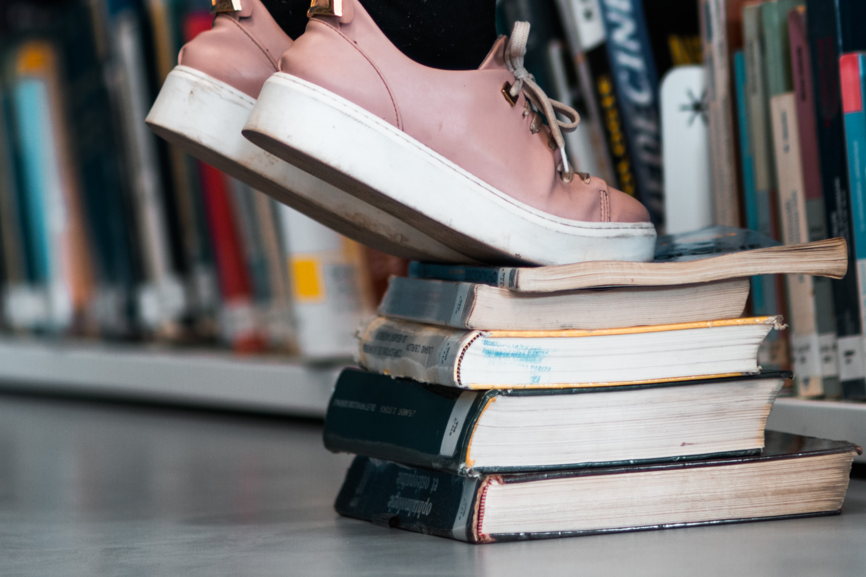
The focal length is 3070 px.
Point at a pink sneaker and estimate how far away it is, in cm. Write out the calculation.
Position in the image: (440, 143)
Edges: (281, 63), (653, 251)
Size in pixels = sqrt((653 - 281)^2 + (251 - 63)^2) = 417 px
Real size: about 24.2 cm
Depth = focal length * real size / size in pixels = 3070 * 24.2 / 417 = 178.2 cm
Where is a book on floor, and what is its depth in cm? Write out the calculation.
Position in the image: (602, 495)
Edges: (335, 506), (848, 477)
Size in pixels = sqrt((848 - 335)^2 + (506 - 477)^2) = 514 px
Real size: about 31.2 cm
Depth = focal length * real size / size in pixels = 3070 * 31.2 / 514 = 186.4 cm
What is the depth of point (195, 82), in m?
1.82
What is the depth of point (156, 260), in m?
2.77
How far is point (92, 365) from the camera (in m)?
2.75
